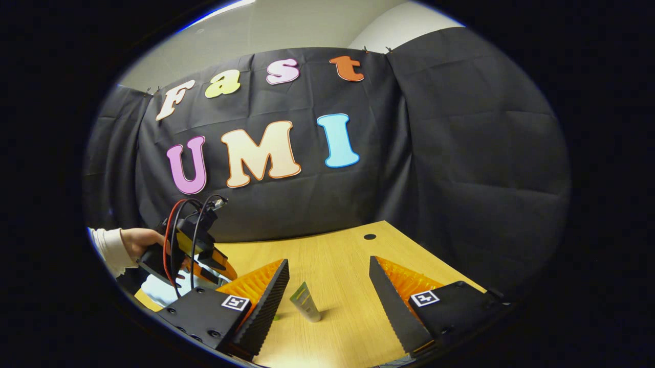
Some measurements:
Estimate depth: pixel 396,201. Give it in centimeters. Round it. Approximately 85cm
In this picture, how far from the camera is pixel 286,247? Give it in centimeters. Round it. Approximately 67cm
Measure pixel 315,197 to pixel 211,231, straight line. Give it in centimeters. Round it. Approximately 61cm
How far back from the lens is pixel 419,81? Give it in centimeters. Round it. Approximately 61cm
How far are pixel 396,201 and pixel 419,81 from each other? Give it in centimeters. Round it. Approximately 80cm
From this vantage point, how far off is pixel 211,231? Give it in centimeters. Round it. Approximately 70cm
How far does pixel 315,197 lie from the point of view of this shot? Give it in centimeters. Round it. Approximately 77cm
